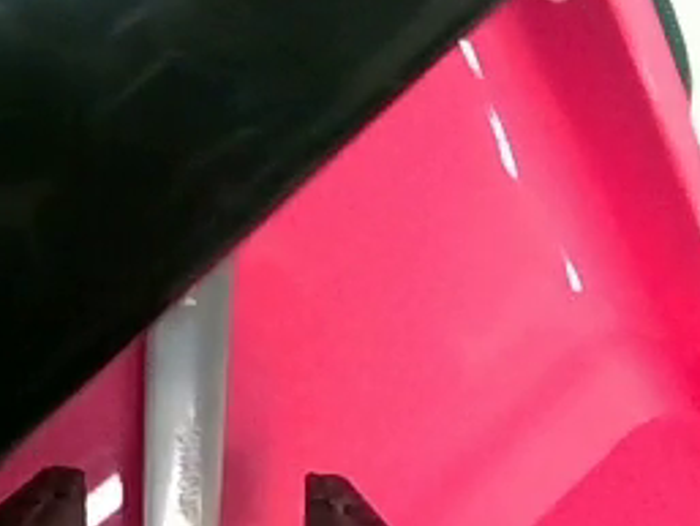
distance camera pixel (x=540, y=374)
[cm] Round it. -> Approx. 21 centimetres
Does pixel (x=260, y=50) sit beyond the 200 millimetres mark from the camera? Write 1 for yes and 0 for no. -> 0
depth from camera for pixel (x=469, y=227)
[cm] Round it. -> Approx. 19 centimetres
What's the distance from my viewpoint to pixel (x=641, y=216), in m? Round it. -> Approx. 0.18 metres
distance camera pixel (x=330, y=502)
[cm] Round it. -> Approx. 12 centimetres
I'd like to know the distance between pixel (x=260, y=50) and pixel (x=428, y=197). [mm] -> Approx. 83 millimetres
